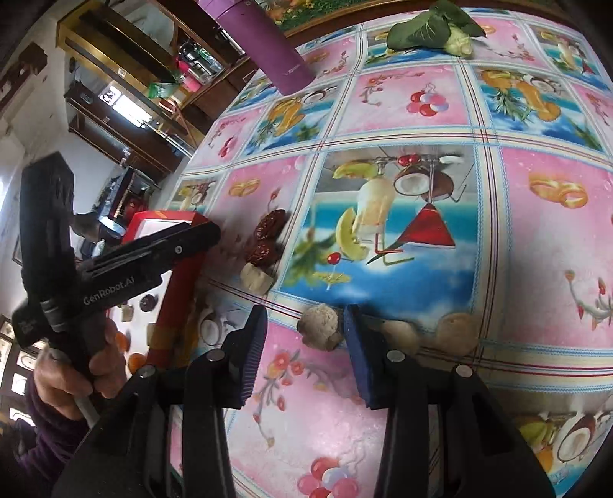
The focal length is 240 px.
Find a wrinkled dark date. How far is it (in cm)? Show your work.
Position in the image: (269, 227)
Endpoints: (261, 240), (282, 209)
Size in the image = √((282 - 261)² + (240 - 209)²) = 37 px
True size ≈ 3.0 cm
Depth = focal length × true size / size in the image = 240 × 3.0 / 37 = 19.5 cm
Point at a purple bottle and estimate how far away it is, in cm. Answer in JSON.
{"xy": [286, 76], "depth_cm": 27.8}
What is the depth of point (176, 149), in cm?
326.7
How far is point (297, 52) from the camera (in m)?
0.259
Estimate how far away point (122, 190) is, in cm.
270.9
